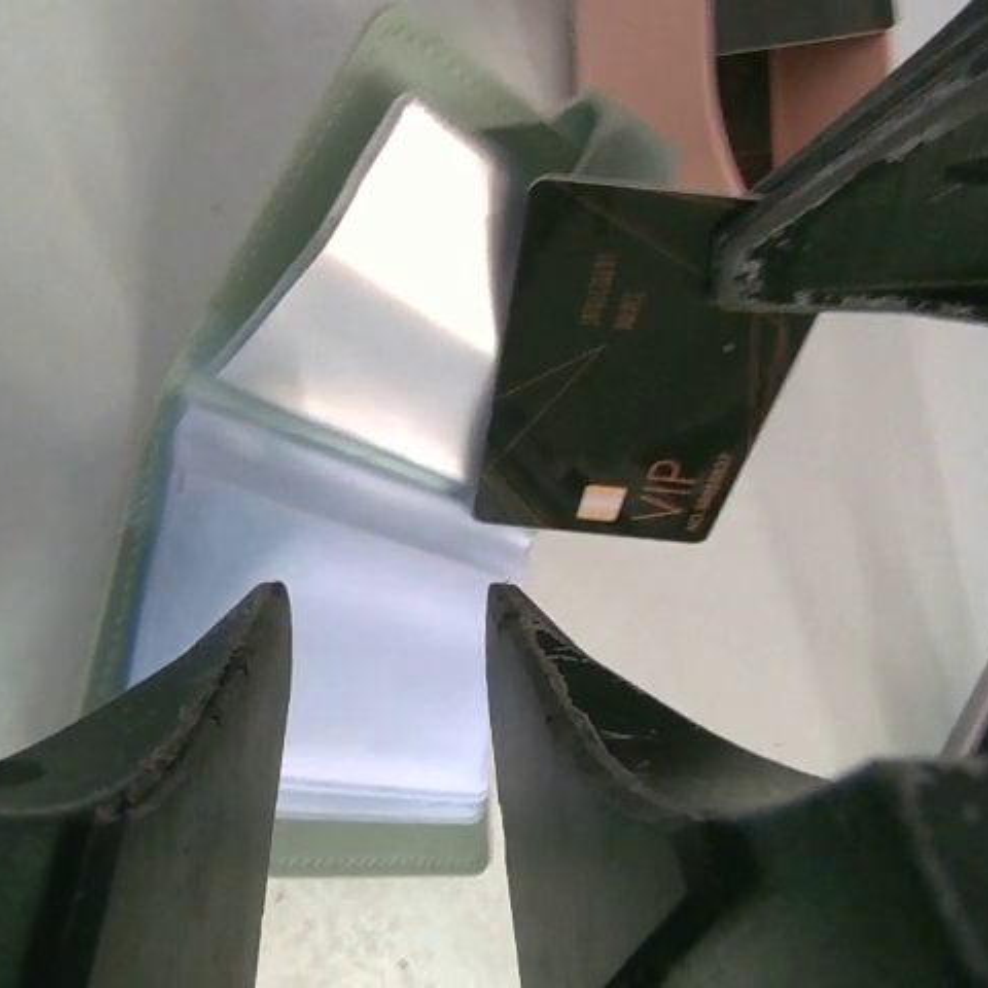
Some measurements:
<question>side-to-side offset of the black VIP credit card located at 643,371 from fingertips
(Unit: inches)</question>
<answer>right: 1.9</answer>
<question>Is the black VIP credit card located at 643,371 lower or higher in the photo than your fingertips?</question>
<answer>higher</answer>
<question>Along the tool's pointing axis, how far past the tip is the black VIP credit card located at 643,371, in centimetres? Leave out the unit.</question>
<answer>4.3</answer>
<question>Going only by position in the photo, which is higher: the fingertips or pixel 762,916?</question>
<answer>the fingertips</answer>
